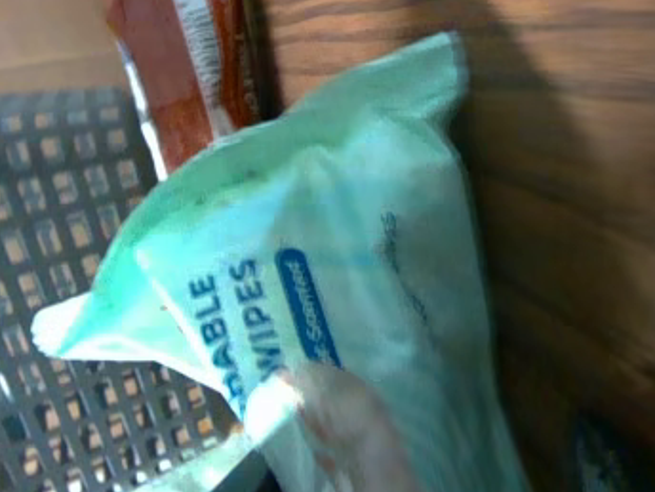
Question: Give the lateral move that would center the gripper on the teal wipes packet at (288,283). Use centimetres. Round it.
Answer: Close to 2 centimetres left.

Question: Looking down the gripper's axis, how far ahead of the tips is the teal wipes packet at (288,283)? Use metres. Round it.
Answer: Around 0.01 metres forward.

